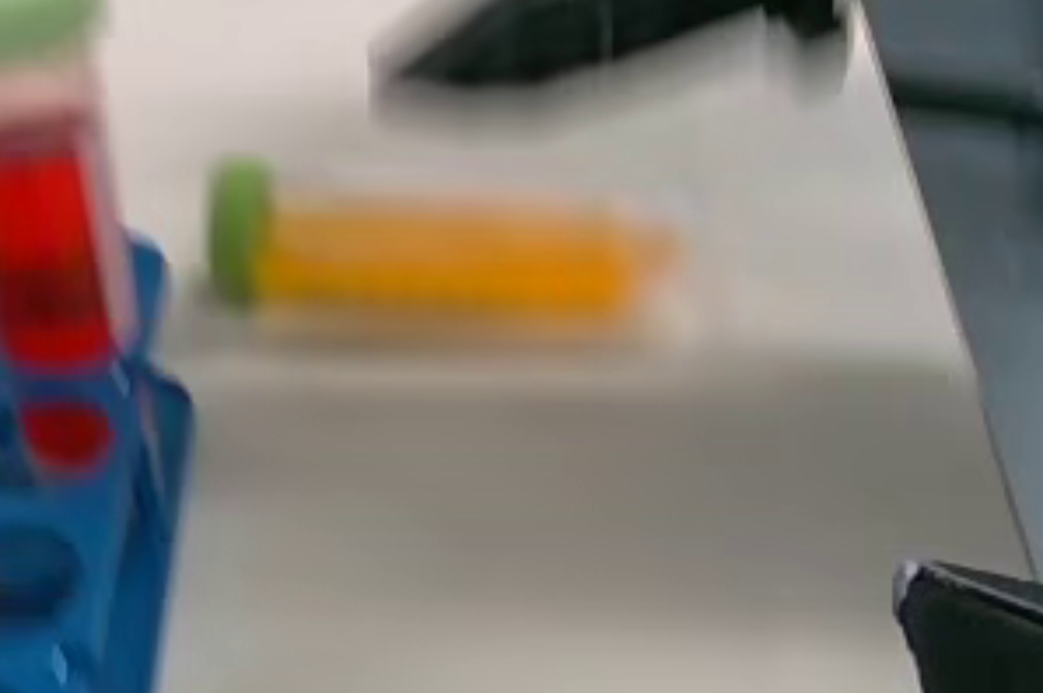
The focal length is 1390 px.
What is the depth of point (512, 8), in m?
0.23
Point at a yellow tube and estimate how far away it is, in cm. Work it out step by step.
Pixel: (421, 260)
Endpoints: (210, 228), (651, 283)
Span in pixels = √((651 − 210)² + (283 − 228)²) = 444 px
Real span ≈ 11.0 cm
Depth = focal length × real span ÷ span in pixels = 1390 × 11.0 ÷ 444 = 34.4 cm
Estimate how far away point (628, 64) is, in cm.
23.9
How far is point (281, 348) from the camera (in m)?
0.34
